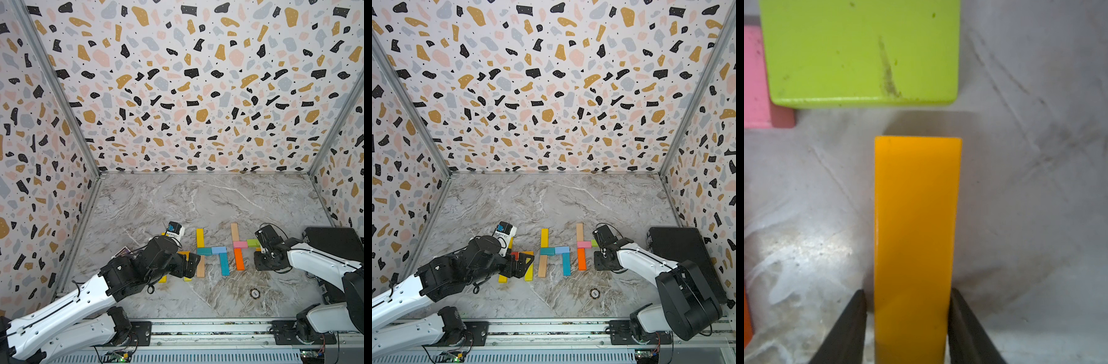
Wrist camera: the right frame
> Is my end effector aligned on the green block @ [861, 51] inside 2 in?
no
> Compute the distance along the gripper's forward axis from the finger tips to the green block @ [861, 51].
Approx. 1.3 cm.
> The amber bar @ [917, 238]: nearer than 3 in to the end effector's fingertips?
yes
